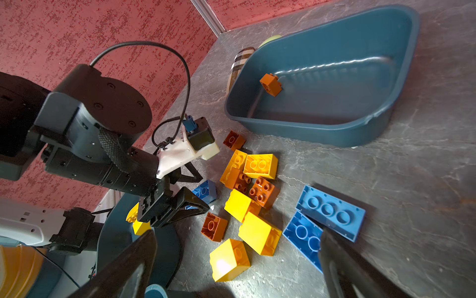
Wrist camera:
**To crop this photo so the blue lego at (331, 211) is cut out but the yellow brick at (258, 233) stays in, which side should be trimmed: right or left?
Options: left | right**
right

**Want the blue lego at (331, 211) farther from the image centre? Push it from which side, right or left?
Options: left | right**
left

